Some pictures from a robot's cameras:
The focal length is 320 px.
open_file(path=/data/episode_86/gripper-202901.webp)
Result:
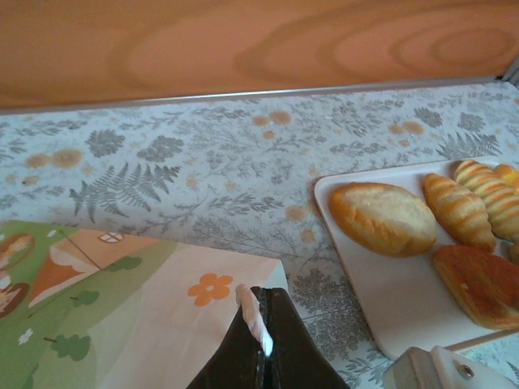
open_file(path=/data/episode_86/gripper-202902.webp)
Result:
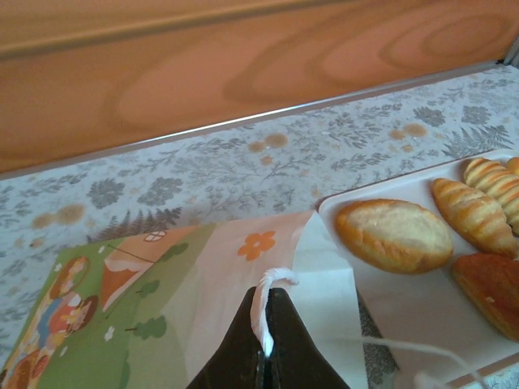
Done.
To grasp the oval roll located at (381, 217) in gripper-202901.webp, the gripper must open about 92 mm.
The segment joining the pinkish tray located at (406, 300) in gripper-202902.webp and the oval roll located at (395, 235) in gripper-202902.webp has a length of 82 mm.
